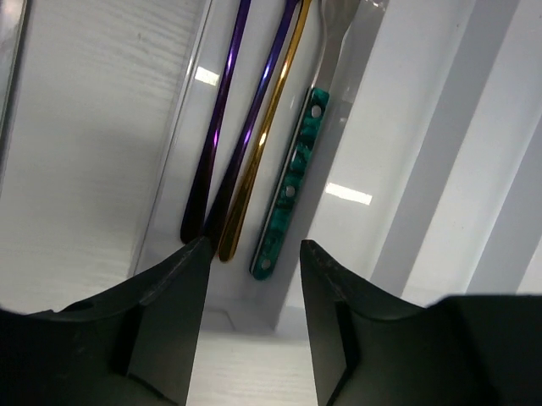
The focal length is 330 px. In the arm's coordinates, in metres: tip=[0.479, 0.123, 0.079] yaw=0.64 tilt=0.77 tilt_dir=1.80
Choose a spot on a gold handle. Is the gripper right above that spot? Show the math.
Gold handle: pixel (234, 223)
Going straight down, the gripper lands at: (232, 225)
Offset right in the picture ≈ 0.001 m
Offset up in the picture ≈ 0.002 m
Picture right, in the arm's axes = (cos(yaw), sin(yaw)) = (cos(0.64), sin(0.64)) = (0.802, 0.597)
Picture up, in the arm's axes = (-sin(yaw), cos(yaw)) = (-0.597, 0.802)
Move = offset right · picture right + offset up · picture up = 0.001 · (0.802, 0.597) + 0.002 · (-0.597, 0.802) = (0.000, 0.002) m
New position = tip + move = (0.479, 0.123) + (0.000, 0.002) = (0.479, 0.125) m
Distance to move = √(0.000² + 0.002²) = 0.002 m
Lined up (within 0.02 m)? 0.002 < 0.02, so yes
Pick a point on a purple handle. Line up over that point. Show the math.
Purple handle: pixel (196, 205)
Going straight down, the gripper lands at: (232, 225)
Offset right in the picture ≈ -0.020 m
Offset up in the picture ≈ 0.014 m
Picture right, in the arm's axes = (cos(yaw), sin(yaw)) = (cos(0.64), sin(0.64)) = (0.802, 0.597)
Picture up, in the arm's axes = (-sin(yaw), cos(yaw)) = (-0.597, 0.802)
Move = offset right · picture right + offset up · picture up = -0.020 · (0.802, 0.597) + 0.014 · (-0.597, 0.802) = (-0.024, -0.001) m
New position = tip + move = (0.479, 0.123) + (-0.024, -0.001) = (0.455, 0.122) m
Distance to move = √((-0.024)² + (-0.001)²) = 0.024 m
Lined up before moving (within 0.02 m)? 0.024 ≥ 0.02, so no
